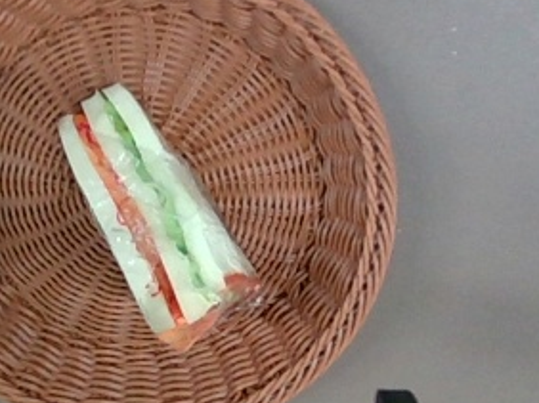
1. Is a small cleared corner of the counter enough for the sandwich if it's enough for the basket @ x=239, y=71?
Yes
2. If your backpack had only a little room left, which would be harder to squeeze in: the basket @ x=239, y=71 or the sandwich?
The basket
